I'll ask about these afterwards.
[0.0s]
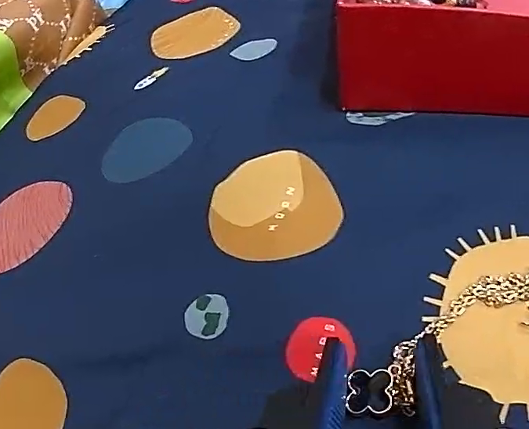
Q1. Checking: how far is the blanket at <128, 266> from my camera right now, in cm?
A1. around 16.2 centimetres

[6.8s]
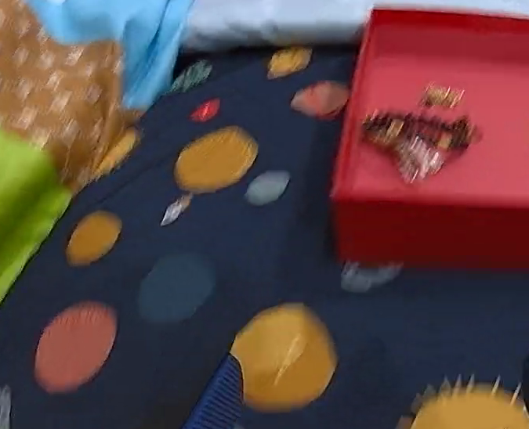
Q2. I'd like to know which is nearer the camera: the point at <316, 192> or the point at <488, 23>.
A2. the point at <316, 192>

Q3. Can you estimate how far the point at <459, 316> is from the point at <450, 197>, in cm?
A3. around 5.7 centimetres

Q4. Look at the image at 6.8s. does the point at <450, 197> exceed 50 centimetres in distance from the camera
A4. no

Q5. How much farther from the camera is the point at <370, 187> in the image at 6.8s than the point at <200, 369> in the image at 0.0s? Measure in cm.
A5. 14.4 centimetres

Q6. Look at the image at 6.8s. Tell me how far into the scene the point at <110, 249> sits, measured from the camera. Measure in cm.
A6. around 27.7 centimetres

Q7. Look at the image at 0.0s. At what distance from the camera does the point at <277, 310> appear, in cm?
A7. around 14.1 centimetres

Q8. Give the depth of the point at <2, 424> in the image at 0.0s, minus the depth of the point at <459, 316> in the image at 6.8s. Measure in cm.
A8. -7.6 centimetres

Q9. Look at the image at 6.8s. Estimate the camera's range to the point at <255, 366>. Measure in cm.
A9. around 20.6 centimetres

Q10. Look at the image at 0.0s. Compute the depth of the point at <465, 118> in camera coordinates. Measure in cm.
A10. around 18.3 centimetres

